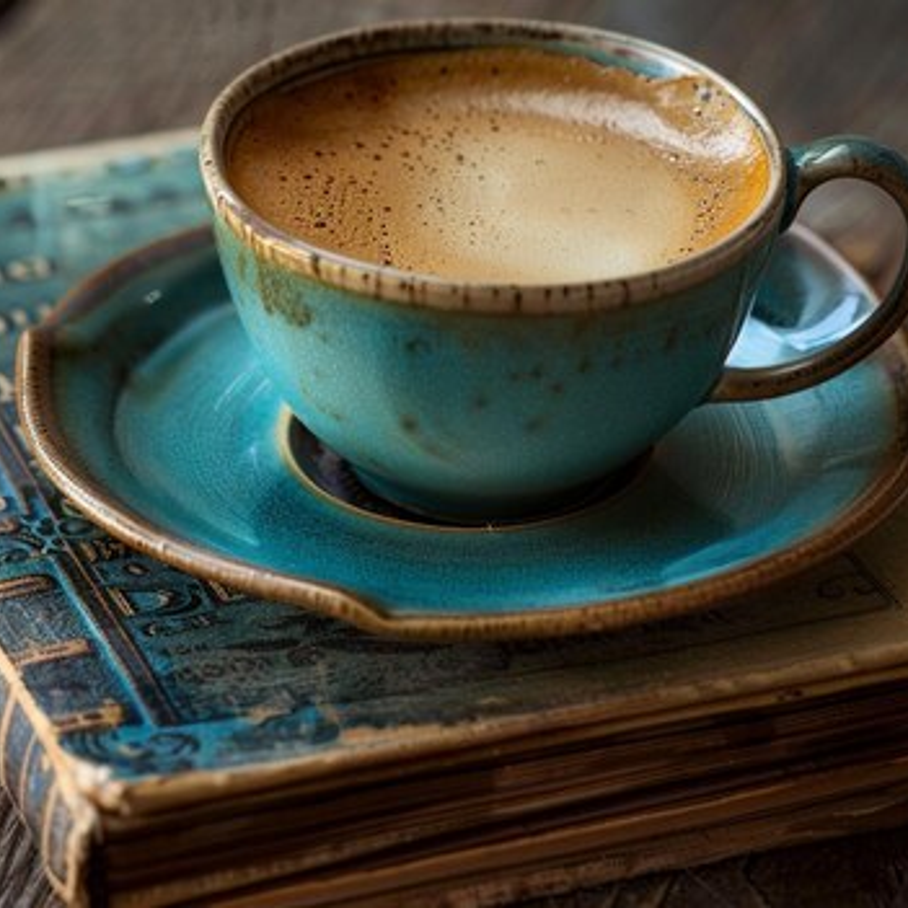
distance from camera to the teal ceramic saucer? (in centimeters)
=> 47.3 centimeters
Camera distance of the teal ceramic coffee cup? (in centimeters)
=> 44.7 centimeters
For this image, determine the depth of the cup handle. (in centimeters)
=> 48.0 centimeters
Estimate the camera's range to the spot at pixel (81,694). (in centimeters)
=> 45.2 centimeters
